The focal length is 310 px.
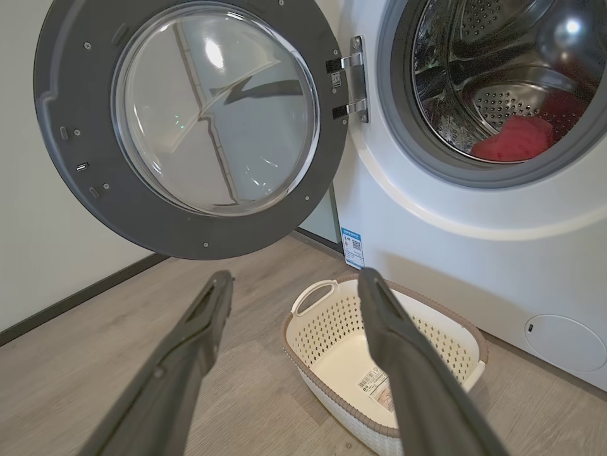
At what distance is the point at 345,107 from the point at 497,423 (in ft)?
1.946

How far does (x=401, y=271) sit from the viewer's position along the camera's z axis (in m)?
0.710

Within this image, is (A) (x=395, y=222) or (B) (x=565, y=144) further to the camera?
(A) (x=395, y=222)

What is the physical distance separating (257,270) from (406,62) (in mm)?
706

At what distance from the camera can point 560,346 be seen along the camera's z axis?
495 millimetres

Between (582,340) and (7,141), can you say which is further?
(7,141)

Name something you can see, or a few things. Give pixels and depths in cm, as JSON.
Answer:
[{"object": "red clothes", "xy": [513, 139], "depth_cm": 59.3}]

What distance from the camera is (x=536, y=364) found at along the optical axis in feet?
1.833

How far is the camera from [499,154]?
0.590m

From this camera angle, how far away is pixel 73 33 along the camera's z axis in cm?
34.0

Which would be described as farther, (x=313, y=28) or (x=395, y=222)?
(x=395, y=222)

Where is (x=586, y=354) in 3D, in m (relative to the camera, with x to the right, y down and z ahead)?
(0.436, 0.194, 0.468)

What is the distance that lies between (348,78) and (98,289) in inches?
43.42

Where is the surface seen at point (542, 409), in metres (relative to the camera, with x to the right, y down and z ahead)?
(0.390, 0.295, 0.495)

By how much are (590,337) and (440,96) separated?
1.756 feet

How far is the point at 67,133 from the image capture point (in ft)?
1.236

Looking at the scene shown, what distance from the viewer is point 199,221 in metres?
0.512

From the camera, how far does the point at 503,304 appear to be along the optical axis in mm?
544
